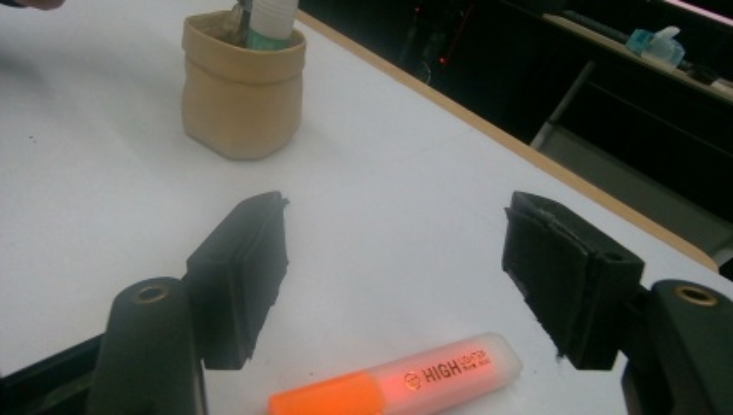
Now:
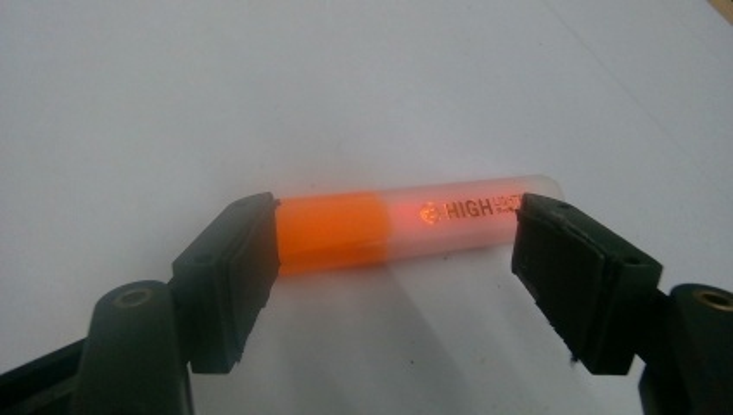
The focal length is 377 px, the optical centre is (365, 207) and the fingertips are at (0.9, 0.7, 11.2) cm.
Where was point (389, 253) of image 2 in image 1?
out of view
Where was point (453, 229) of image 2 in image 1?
[433, 391]
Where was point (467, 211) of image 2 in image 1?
[441, 374]
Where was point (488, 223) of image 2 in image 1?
[459, 382]
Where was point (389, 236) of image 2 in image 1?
[384, 406]
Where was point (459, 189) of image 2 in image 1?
[429, 355]
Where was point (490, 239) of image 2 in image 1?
[465, 394]
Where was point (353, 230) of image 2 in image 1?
[354, 408]
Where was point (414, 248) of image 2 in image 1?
[406, 414]
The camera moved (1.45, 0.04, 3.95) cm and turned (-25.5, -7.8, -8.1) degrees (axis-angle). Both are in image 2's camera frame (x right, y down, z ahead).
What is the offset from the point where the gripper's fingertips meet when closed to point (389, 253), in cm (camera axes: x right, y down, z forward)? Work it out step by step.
Match in image 1: out of view, so can't triangulate
Depth by eye ≈ 12.4 cm
Right of the camera = (x − centre x) × depth ÷ focal length = (389 − 365) × 12.4 ÷ 377 = 0.8 cm
Down from the camera = (y − centre y) × depth ÷ focal length = (253 − 207) × 12.4 ÷ 377 = 1.5 cm
From the fingertips = (right, down, depth) − fingertips = (0.8, 1.5, 12.4) − (0.9, 0.7, 11.2) = (-0.1, 0.8, 1.2) cm
If I closed now, would that point be between the fingertips? maybe
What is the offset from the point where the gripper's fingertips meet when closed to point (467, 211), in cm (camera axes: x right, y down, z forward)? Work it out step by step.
Match in image 1: (441, 374)
Lens distortion: small
With the camera's turn undone = (441, 374) rotated by (25.5, 7.8, 8.1) degrees = (475, 211)
Parallax in x = 475 − 467 = 8 px, too small to triangulate
Depth by eye ≈ 13.3 cm
Right of the camera = (x − centre x) × depth ÷ focal length = (467 − 365) × 13.3 ÷ 377 = 3.6 cm
Down from the camera = (y − centre y) × depth ÷ focal length = (211 − 207) × 13.3 ÷ 377 = 0.1 cm
From the fingertips = (right, down, depth) − fingertips = (3.6, 0.1, 13.3) − (0.9, 0.7, 11.2) = (2.7, -0.6, 2.1) cm
If I closed now, would that point be between the fingertips? no
